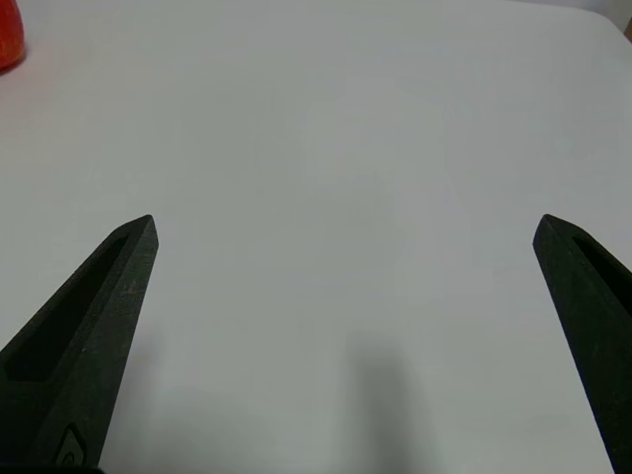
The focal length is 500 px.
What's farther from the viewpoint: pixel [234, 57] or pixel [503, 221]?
pixel [234, 57]
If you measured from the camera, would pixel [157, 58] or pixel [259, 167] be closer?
pixel [259, 167]
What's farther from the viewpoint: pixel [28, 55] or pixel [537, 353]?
pixel [28, 55]
